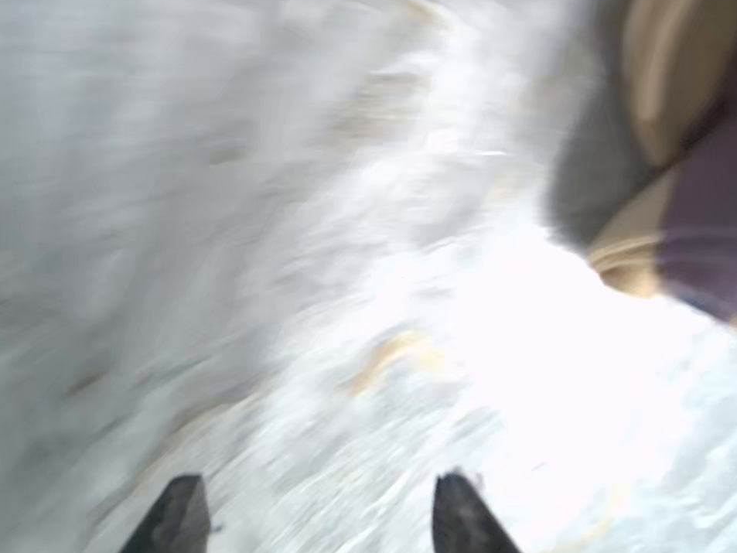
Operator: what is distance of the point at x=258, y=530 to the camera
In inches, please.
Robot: It's about 8.7 in away.
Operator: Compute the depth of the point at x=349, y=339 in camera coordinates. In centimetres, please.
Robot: Around 19.6 cm.
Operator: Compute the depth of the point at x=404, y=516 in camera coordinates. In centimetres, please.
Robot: 21.3 cm.
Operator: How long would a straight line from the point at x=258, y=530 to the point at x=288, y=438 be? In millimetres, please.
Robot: The distance is about 41 mm.
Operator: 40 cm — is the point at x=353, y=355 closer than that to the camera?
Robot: Yes.
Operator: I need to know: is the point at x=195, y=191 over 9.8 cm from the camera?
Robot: Yes.
